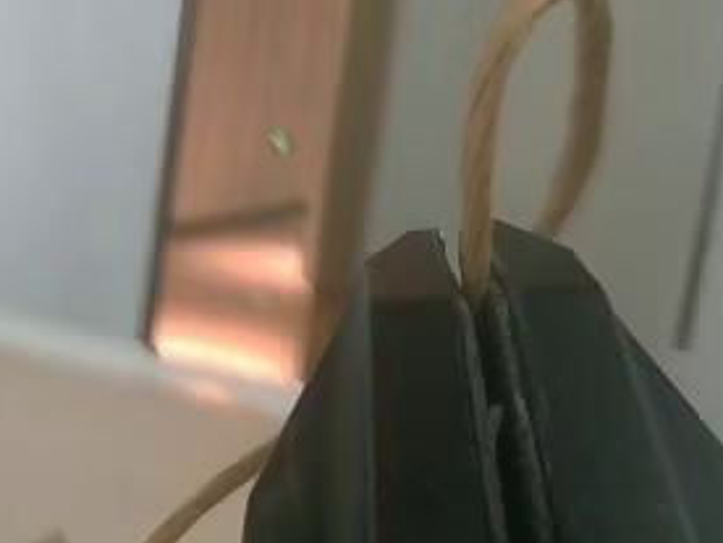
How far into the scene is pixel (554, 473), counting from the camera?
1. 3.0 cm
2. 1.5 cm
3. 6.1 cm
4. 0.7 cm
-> 3.
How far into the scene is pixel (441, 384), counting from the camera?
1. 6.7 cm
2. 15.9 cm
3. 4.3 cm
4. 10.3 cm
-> 1.
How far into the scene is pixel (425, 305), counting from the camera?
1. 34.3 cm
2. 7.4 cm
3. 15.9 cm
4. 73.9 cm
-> 2.
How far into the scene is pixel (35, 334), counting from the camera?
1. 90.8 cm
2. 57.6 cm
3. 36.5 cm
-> 1.
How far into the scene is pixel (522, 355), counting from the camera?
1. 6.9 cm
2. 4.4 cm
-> 1.
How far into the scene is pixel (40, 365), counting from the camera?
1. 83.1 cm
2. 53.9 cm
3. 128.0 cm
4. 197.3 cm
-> 1.
